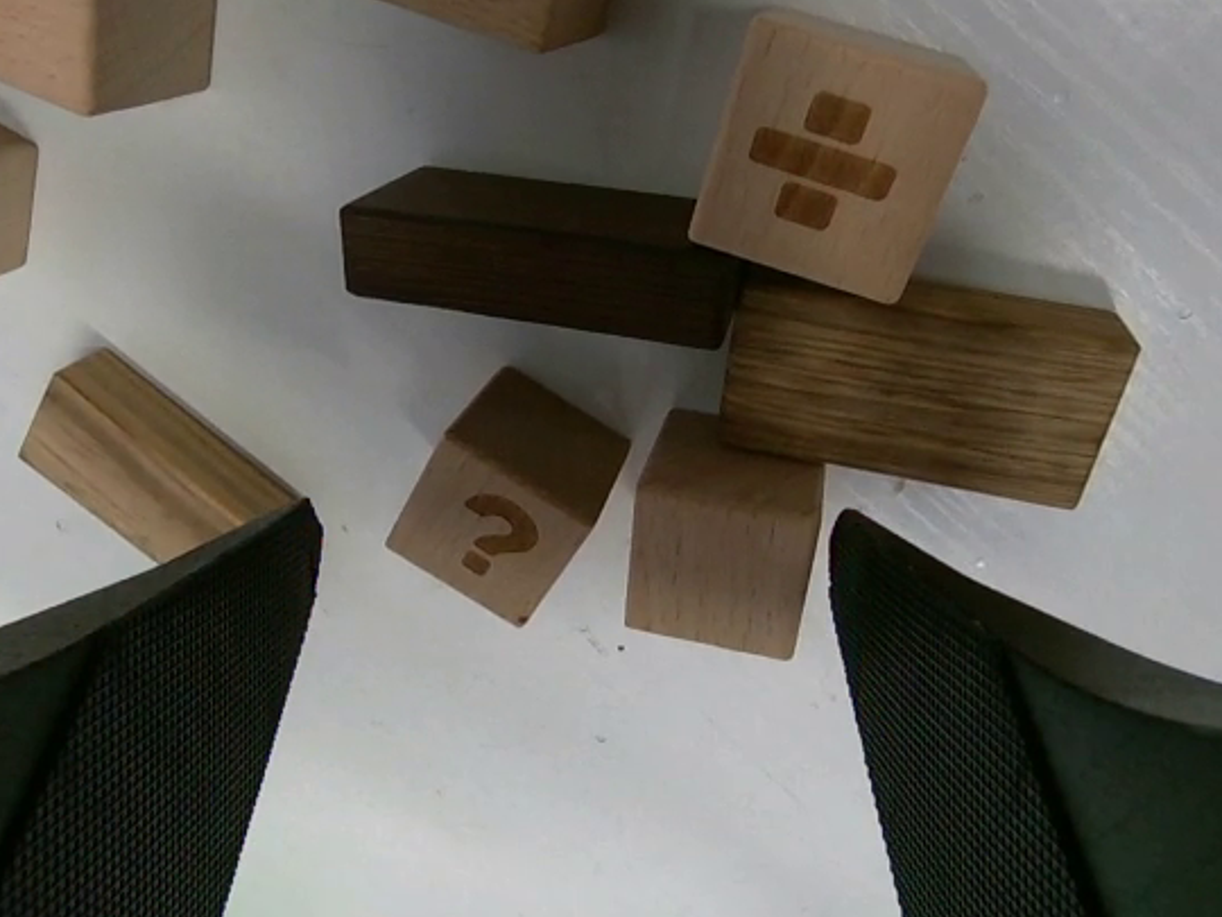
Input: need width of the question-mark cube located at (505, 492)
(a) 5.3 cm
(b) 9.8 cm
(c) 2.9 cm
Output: (c)
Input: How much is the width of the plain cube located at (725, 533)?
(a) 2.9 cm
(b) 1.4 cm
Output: (a)
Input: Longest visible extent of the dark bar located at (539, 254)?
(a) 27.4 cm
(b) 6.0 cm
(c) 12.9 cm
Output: (b)
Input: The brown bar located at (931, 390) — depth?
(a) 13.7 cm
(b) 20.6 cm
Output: (a)
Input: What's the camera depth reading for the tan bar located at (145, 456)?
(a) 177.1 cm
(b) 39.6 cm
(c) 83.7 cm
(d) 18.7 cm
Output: (d)
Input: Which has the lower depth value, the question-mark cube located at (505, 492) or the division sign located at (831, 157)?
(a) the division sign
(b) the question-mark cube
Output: (a)
